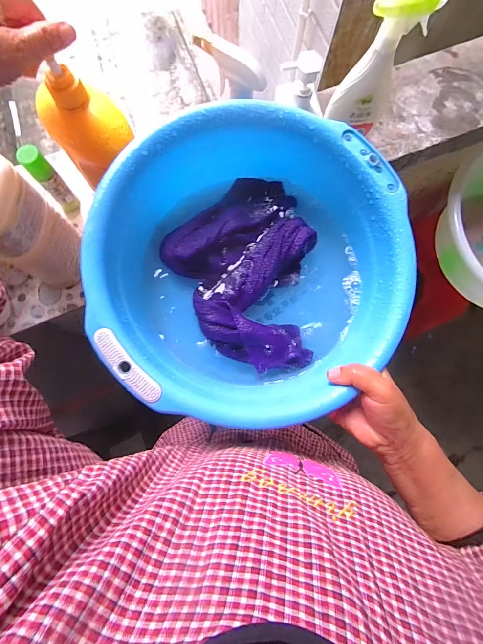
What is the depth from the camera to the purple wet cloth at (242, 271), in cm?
38.6
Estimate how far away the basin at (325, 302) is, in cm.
35.9
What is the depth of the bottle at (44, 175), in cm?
51.0
